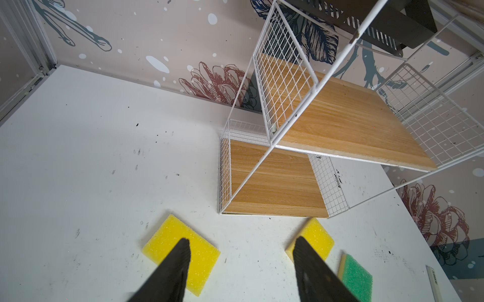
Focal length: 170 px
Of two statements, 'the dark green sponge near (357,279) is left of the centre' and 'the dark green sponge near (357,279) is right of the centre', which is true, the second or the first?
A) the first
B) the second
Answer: B)
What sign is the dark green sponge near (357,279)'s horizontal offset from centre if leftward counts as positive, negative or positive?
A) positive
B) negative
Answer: B)
